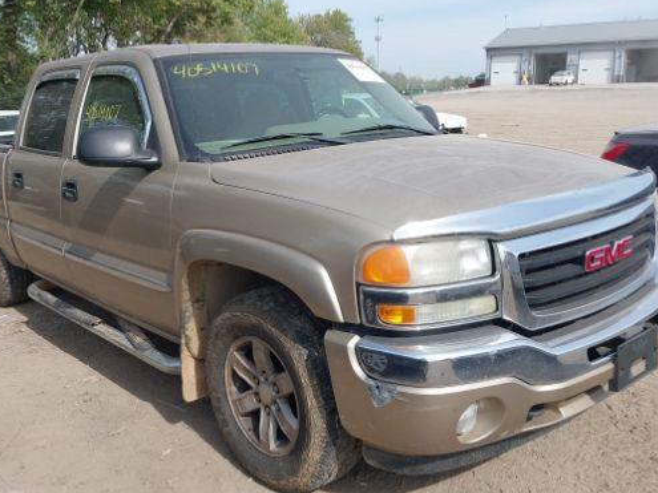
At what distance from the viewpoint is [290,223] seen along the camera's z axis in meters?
2.71

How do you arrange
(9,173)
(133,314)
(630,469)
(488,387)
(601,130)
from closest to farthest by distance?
(488,387) < (630,469) < (133,314) < (9,173) < (601,130)

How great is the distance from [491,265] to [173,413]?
7.14 ft

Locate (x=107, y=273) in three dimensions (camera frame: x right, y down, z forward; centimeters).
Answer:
(-122, 15, 389)

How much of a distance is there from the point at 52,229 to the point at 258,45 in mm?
1717

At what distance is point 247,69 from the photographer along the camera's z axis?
386 cm

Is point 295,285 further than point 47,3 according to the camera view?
No

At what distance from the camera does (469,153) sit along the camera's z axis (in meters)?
3.42

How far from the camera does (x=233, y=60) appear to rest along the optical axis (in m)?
3.87

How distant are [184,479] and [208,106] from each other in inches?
70.8

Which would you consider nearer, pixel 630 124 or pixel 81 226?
pixel 81 226

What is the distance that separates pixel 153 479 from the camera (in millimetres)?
3287

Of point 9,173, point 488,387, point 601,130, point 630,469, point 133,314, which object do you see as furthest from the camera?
point 601,130

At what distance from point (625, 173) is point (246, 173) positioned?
171cm

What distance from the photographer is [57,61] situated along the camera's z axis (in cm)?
479

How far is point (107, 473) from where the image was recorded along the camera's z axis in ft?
11.0

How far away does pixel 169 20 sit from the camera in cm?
3091

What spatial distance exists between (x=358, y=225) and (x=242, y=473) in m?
1.46

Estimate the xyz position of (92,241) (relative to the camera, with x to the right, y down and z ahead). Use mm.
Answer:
(-1332, -30, 3967)

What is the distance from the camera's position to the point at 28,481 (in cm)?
330

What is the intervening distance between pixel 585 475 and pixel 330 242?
1610 millimetres

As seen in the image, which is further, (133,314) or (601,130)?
(601,130)

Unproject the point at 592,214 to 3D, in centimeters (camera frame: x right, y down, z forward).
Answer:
(102, -12, 280)
